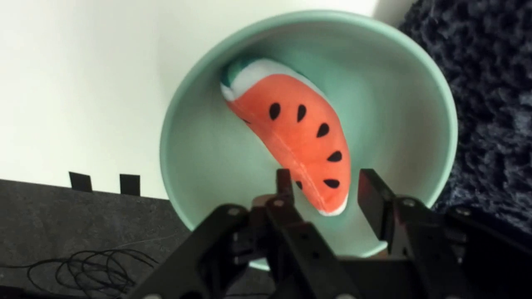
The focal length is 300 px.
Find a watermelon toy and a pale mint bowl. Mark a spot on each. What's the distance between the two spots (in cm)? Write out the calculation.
Watermelon toy: pixel (299, 125), depth ≈ 19.3 cm
Pale mint bowl: pixel (179, 125), depth ≈ 16.8 cm
Offset across the image ≈ 6.9 cm
Depth offset = 19.3 - 16.8 = 2.5 cm
Straight-line distance = √(offset across the image² + depth offset²) = √(6.9² + 2.5²) = 7.3 cm
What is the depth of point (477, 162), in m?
0.21
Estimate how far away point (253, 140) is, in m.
0.24
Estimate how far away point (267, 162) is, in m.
0.25
